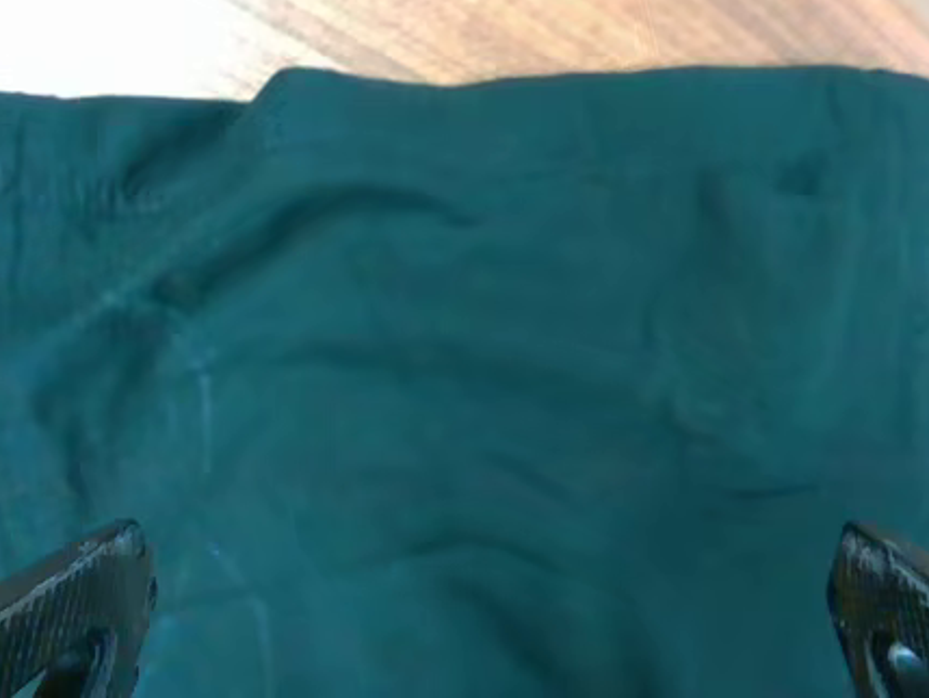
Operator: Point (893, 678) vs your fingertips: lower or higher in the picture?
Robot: Lower.
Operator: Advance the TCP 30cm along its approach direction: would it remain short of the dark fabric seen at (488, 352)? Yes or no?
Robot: No.
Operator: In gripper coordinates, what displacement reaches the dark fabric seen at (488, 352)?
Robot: Left by 0.3cm, down by 6.1cm, forward by 16.3cm.
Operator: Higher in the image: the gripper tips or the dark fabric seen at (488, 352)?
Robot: The dark fabric seen at (488, 352).
